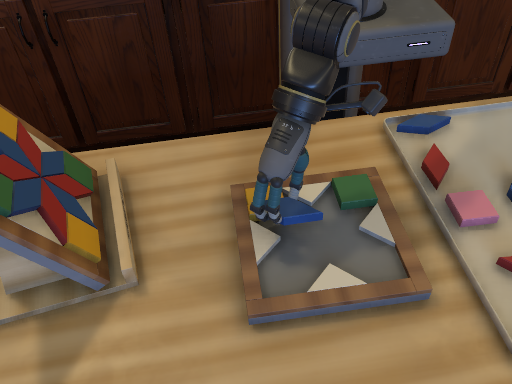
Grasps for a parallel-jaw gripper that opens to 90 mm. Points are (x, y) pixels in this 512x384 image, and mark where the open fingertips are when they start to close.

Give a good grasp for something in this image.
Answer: [[108, 221], [134, 214]]

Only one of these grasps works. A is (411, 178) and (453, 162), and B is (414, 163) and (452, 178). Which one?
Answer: B

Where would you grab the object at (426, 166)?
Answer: [[415, 161], [453, 174]]

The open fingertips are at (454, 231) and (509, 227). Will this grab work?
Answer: No

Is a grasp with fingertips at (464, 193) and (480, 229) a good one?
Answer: Yes

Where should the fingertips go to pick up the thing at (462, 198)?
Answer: [[443, 211], [496, 208]]

